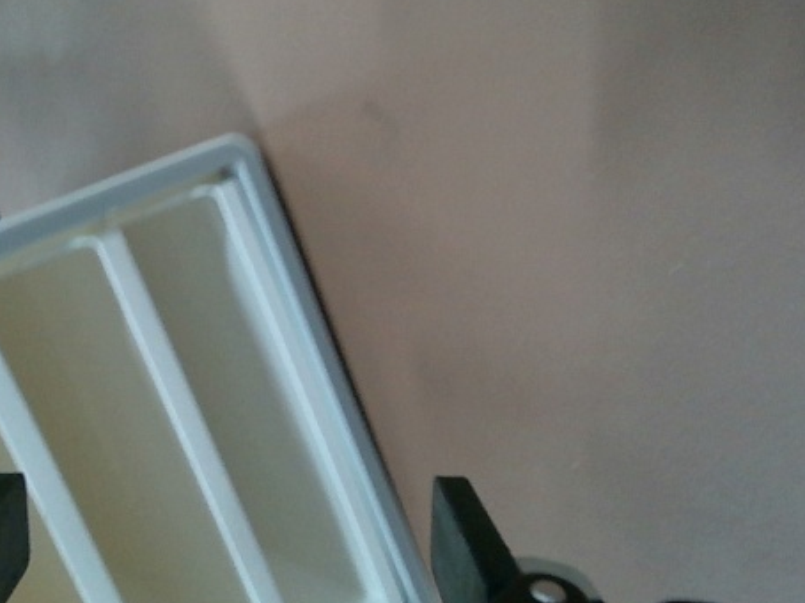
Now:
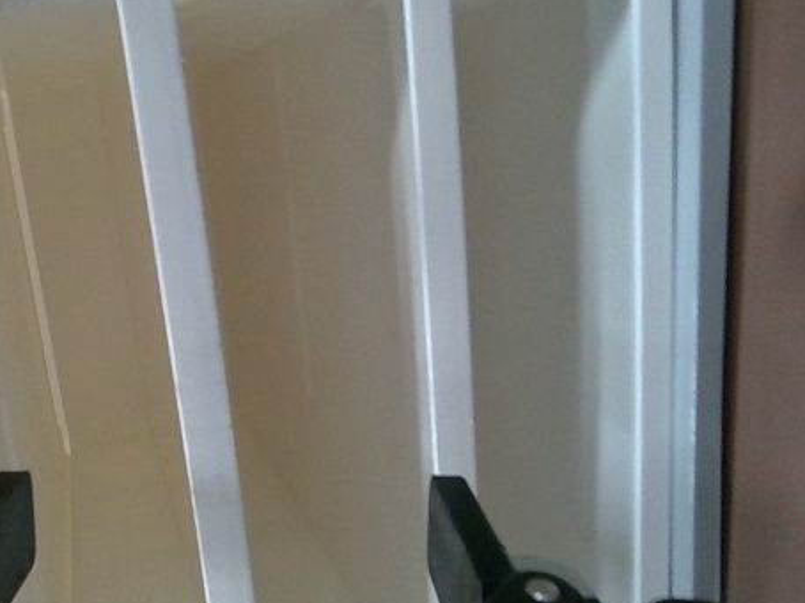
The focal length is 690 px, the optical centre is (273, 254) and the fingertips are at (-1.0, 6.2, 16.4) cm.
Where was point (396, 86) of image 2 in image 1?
[112, 297]
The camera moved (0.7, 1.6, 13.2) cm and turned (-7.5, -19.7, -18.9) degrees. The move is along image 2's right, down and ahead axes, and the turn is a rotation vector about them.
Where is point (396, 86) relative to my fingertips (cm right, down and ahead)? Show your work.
In image 1: (112, 297)
Lens distortion: small
With the camera's turn undone = (112, 297) rotated by (7.5, 19.7, 18.9) degrees = (358, 193)
Shift in y = 193 - 86 = 107 px
Pixels from centre = 193 - 254 = -61 px
Depth = (focal length * move down - pixels from centre * move ahead) / shift = (690 * 1.6 - (-61) * 13.2) / 107 = (1104 - (-805.2)) / 107 = 1909.2 / 107 = 17.8 cm
Right of the camera = (x - centre x) * depth / focal length = (396 - 273) * 17.8 / 690 = 3.2 cm
Down from the camera = (y - centre y) * depth / focal length = (86 - 254) * 17.8 / 690 = -4.3 cm
From the fingertips = (right, down, depth) - fingertips = (3.2, -4.3, 17.8) - (-1.0, 6.2, 16.4) = (4.2, -10.5, 1.4) cm
Between the fingers? no
